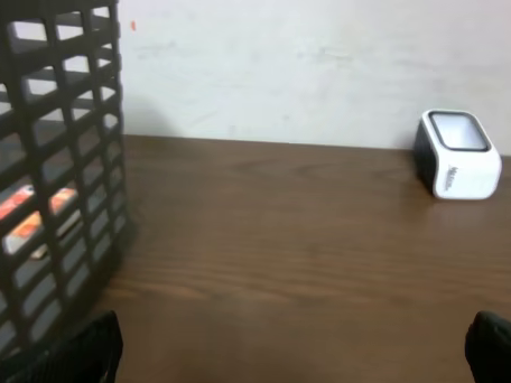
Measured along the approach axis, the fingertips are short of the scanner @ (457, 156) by 14.8 inches.
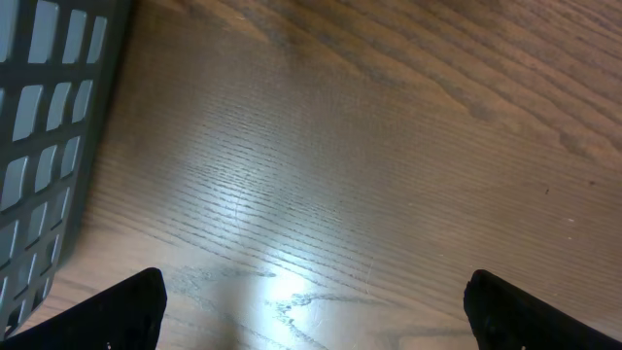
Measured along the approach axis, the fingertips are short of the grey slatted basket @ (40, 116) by 3.0 inches.
